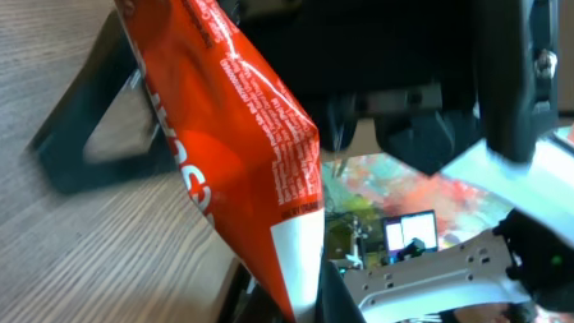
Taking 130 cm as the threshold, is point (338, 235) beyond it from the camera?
Yes
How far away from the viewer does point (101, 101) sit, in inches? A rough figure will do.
About 5 in
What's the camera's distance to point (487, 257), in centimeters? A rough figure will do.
About 41 cm
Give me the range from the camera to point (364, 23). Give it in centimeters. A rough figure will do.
About 13 cm
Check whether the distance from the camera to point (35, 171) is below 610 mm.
Yes
